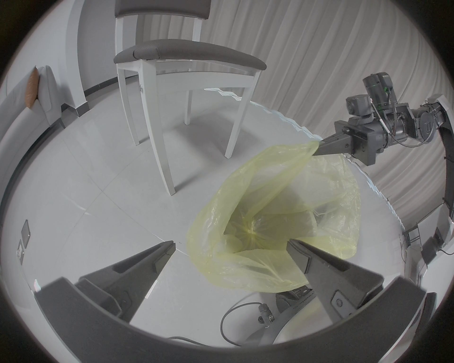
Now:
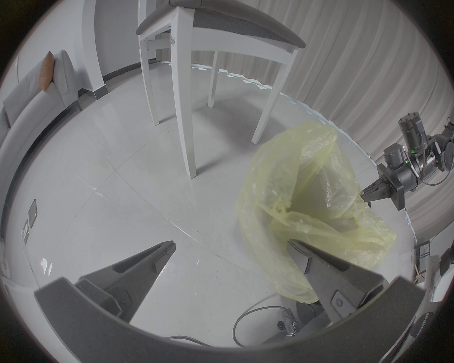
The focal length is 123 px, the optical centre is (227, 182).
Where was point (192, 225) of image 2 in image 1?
[175, 237]
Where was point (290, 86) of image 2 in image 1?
[264, 97]
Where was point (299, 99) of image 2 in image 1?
[273, 109]
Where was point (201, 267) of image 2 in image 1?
[185, 273]
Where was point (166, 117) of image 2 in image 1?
[146, 137]
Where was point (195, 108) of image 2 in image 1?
[173, 126]
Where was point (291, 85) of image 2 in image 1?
[265, 96]
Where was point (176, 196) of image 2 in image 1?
[158, 212]
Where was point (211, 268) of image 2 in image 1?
[194, 273]
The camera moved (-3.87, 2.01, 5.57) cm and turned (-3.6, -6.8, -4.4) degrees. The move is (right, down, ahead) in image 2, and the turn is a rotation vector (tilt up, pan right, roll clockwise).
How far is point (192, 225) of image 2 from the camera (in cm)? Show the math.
Match in image 1: (175, 237)
Lens distortion: too large to triangulate
Depth by eye ≈ 33.9 cm
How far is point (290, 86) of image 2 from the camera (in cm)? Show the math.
Match in image 1: (264, 97)
Lens distortion: too large to triangulate
Depth by eye ≈ 97.9 cm
